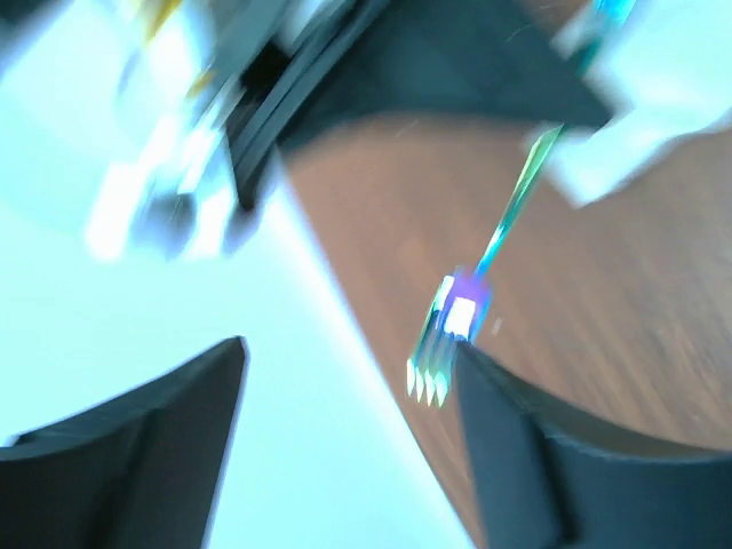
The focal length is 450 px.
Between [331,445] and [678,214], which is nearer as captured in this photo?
[678,214]

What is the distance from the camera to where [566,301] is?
13.68 inches

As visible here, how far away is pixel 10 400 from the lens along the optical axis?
1.218 feet

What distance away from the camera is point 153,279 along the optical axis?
0.464 metres

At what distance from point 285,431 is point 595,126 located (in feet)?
1.492

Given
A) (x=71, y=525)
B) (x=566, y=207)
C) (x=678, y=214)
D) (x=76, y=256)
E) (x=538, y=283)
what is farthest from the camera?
(x=76, y=256)

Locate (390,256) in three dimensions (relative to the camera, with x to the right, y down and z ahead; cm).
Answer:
(1.9, -2.3, 48.5)

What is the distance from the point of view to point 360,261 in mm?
526

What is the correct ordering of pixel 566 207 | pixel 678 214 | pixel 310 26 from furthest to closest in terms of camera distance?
pixel 566 207, pixel 678 214, pixel 310 26

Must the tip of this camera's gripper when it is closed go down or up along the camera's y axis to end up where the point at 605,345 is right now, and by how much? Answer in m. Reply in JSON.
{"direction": "down", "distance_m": 0.027}

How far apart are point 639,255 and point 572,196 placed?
6.1cm

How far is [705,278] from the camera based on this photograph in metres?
0.274

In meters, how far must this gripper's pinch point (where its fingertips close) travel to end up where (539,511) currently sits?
0.082

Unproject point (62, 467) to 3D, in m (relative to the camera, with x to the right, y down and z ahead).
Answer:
(-0.043, 0.026, 0.061)

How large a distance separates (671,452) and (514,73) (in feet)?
0.402

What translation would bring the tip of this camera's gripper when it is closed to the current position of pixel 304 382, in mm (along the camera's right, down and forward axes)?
(-74, 100, 384)

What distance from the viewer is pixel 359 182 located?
1.583 feet

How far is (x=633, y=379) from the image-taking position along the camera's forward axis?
0.328m

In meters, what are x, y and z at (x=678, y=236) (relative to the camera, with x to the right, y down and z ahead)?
(0.192, -0.026, 0.277)

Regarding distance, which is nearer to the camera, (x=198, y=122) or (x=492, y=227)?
(x=198, y=122)

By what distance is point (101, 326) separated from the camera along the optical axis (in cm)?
42.4

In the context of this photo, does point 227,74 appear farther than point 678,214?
No

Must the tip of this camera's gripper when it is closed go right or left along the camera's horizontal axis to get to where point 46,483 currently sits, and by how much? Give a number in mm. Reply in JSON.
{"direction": "left", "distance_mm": 35}

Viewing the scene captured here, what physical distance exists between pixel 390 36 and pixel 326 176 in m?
0.385

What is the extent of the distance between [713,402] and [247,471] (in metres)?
0.418

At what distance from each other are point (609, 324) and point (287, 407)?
34.9 centimetres

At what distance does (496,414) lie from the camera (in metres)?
0.102
